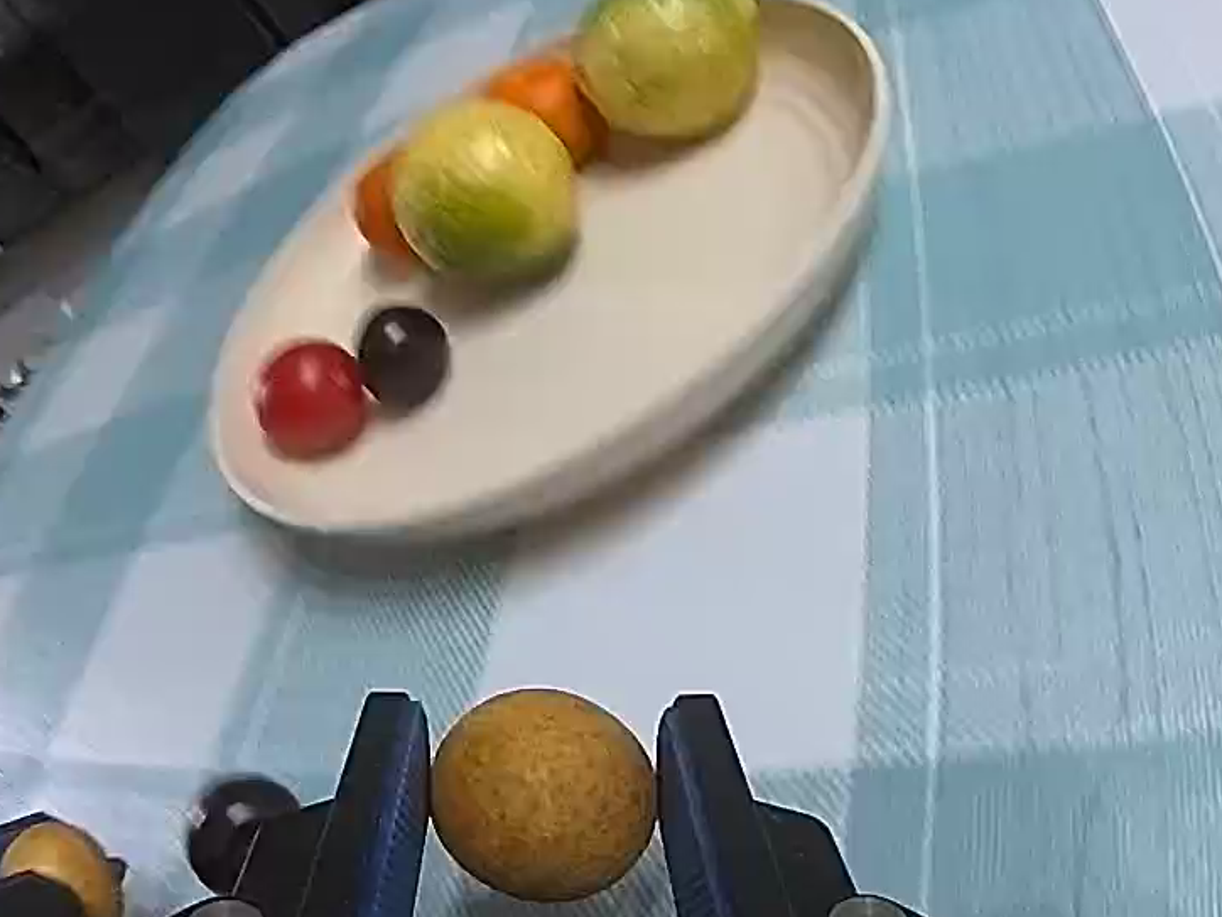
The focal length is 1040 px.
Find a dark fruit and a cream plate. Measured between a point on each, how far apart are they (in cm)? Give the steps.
Dark fruit: at (400, 341), depth: about 25.8 cm
Cream plate: at (709, 250), depth: about 24.7 cm
Difference across the image: about 7.9 cm
Depth difference = 25.8 - 24.7 = 1.1 cm
Total distance = sqrt(difference across the image^2 + depth difference^2) = sqrt(7.9^2 + 1.1^2) = 8.0 cm
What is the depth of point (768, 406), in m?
0.208
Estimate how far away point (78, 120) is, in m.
2.398
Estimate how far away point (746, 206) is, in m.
0.249
